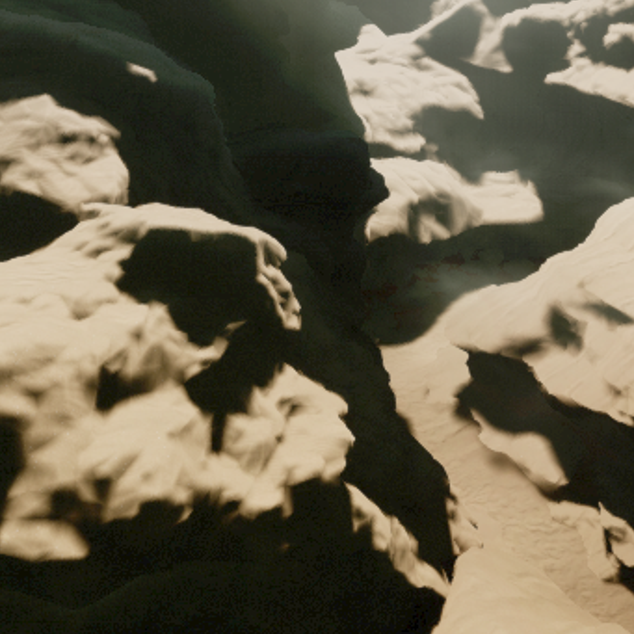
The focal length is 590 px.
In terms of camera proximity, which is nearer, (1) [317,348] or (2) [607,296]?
(1) [317,348]

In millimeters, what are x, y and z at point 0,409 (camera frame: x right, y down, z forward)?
(-4229, 1230, 8866)

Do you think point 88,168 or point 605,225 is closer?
point 88,168

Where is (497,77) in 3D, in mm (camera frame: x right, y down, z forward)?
(15851, -21007, 49211)

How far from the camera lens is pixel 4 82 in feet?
55.0

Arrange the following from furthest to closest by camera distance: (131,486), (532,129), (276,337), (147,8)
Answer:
(532,129), (147,8), (276,337), (131,486)

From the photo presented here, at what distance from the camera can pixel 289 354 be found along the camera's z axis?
13.8 meters

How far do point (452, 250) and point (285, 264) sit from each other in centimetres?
2691

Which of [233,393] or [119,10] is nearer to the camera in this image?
[233,393]

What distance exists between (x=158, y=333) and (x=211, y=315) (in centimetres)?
141

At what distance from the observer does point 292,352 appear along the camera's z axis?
550 inches

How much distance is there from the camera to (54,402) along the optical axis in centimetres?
953

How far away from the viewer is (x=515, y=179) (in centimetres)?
4418

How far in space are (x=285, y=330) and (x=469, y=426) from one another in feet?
42.5

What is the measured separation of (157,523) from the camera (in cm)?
934

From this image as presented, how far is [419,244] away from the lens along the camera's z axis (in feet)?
119

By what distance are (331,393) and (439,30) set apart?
49722 mm

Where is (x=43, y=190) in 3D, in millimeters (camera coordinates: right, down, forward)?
(-6163, -2975, 14541)

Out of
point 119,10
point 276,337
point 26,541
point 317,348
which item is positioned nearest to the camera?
point 26,541

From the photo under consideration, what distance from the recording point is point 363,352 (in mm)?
18710

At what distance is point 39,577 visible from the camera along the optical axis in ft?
28.4

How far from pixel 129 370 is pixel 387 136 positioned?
35.7 m

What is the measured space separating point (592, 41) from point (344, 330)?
1497 inches
